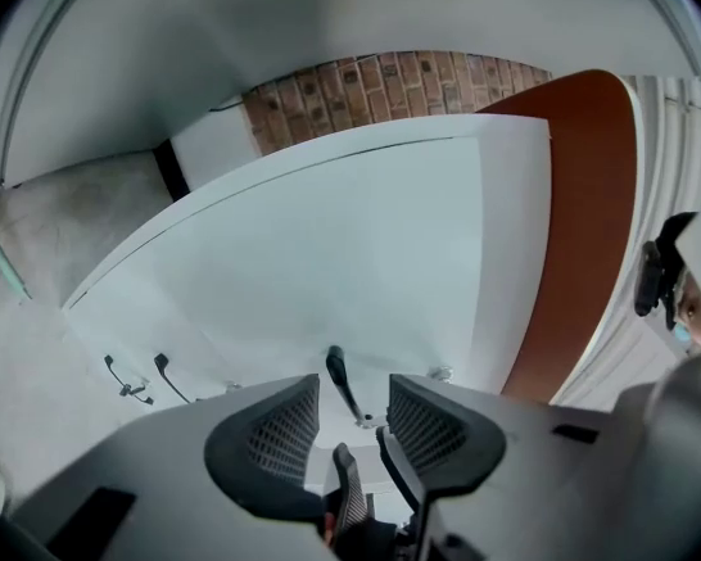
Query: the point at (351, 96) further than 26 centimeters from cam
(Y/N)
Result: Y.
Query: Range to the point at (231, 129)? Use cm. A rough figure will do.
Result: 46 centimeters.
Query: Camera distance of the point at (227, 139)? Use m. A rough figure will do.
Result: 0.47 meters.
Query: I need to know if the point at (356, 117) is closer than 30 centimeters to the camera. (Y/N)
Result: N.
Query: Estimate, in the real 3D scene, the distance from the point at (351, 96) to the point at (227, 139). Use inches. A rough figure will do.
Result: 16 inches.
